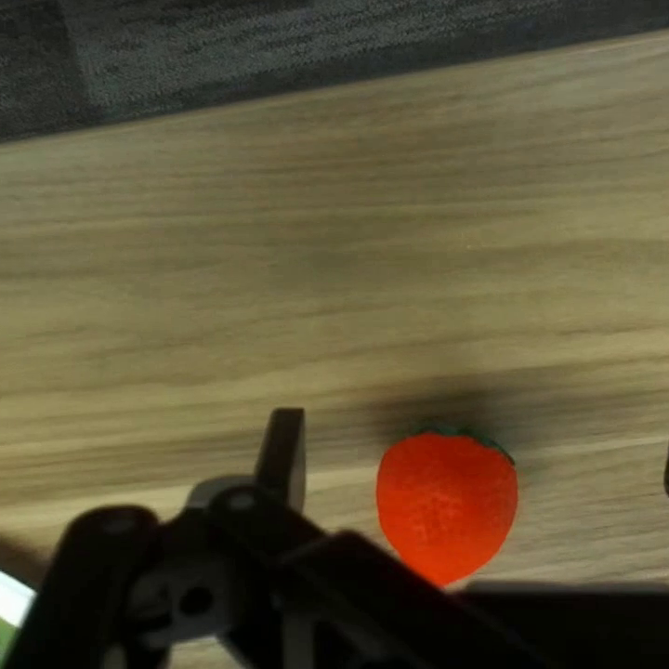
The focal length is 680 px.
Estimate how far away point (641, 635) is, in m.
0.087
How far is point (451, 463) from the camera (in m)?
0.201
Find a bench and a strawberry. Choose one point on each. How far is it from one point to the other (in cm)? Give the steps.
Bench: pixel (414, 251), depth: about 21.0 cm
Strawberry: pixel (446, 507), depth: about 19.7 cm
Difference across the image: about 7.6 cm
Depth difference = 21.0 - 19.7 = 1.3 cm
Distance = sqrt(difference across the image^2 + depth difference^2) = sqrt(7.6^2 + 1.3^2) = 7.7 cm
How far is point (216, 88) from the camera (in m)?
1.239
